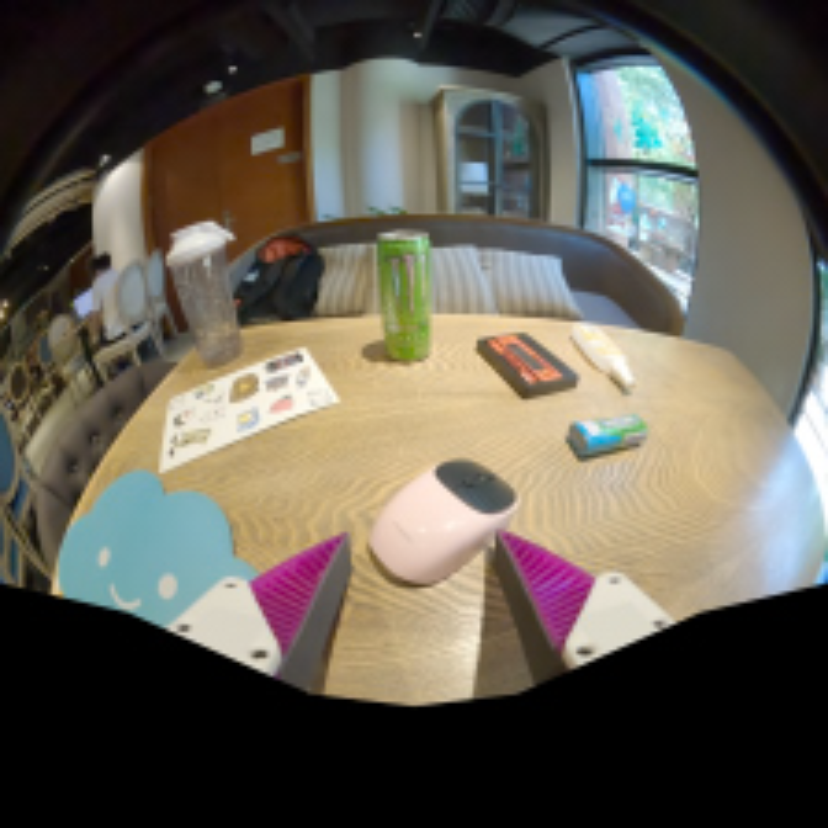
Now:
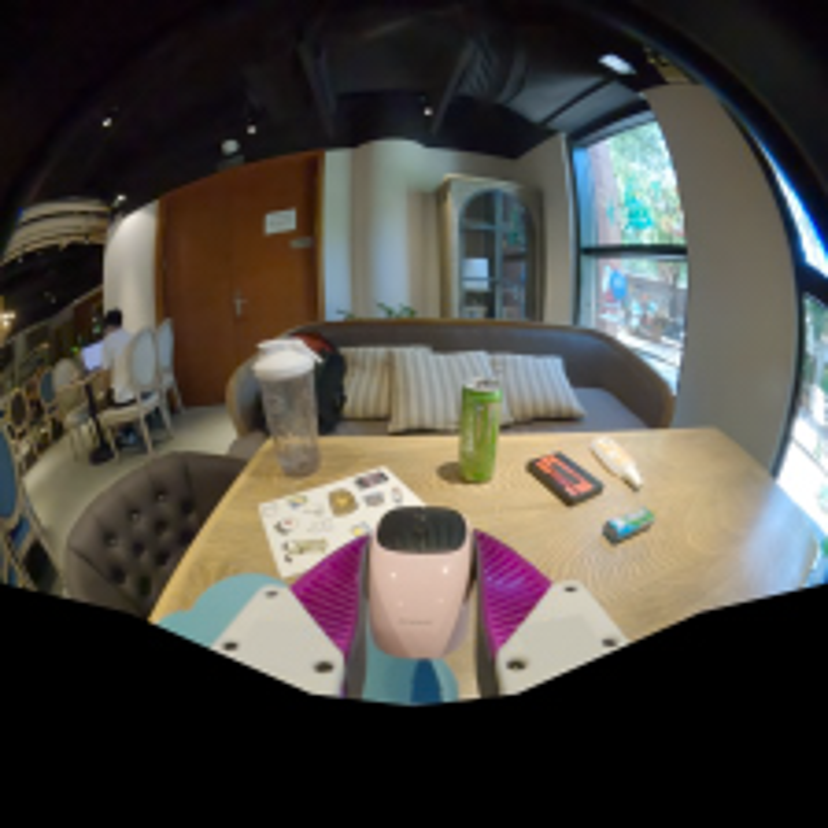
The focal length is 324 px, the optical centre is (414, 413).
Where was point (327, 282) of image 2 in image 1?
[316, 192]
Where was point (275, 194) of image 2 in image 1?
[261, 116]
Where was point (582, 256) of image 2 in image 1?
[588, 167]
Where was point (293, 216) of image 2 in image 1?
[281, 134]
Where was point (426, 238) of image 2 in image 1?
[422, 144]
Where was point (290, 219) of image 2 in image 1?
[277, 138]
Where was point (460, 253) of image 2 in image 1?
[456, 157]
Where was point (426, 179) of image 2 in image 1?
[420, 91]
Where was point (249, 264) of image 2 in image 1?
[237, 184]
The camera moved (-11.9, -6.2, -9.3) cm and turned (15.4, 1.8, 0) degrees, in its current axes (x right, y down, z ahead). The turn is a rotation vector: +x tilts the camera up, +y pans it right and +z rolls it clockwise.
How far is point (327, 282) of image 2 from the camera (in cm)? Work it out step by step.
Match in image 1: (316, 192)
Lens distortion: too large to triangulate
Depth ≈ 259.3 cm
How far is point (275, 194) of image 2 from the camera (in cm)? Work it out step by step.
Match in image 1: (261, 116)
Lens distortion: too large to triangulate
Depth ≈ 228.7 cm
